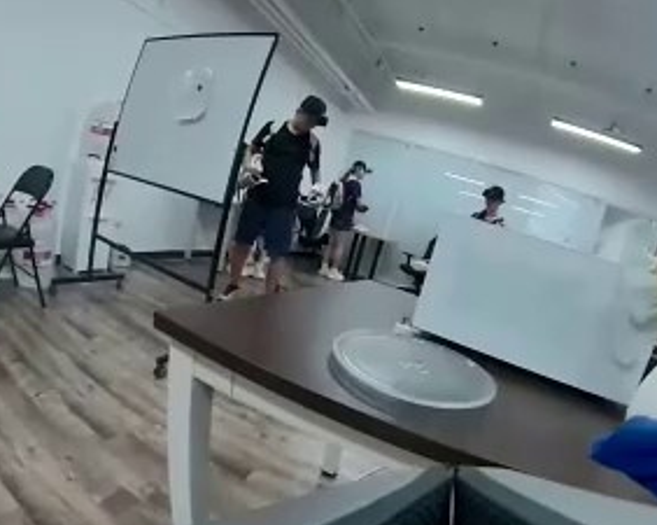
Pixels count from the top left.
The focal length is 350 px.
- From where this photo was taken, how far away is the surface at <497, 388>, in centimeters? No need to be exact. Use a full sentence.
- The surface at <497, 388> lies at roughly 48 centimeters from the camera.
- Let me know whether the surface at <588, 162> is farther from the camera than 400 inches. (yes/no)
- no
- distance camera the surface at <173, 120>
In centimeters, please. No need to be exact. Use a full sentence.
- The surface at <173, 120> sits 204 centimeters from the camera.
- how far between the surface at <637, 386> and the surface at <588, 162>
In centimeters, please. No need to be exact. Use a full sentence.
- The 3D distance between the surface at <637, 386> and the surface at <588, 162> comes to 524 centimeters.
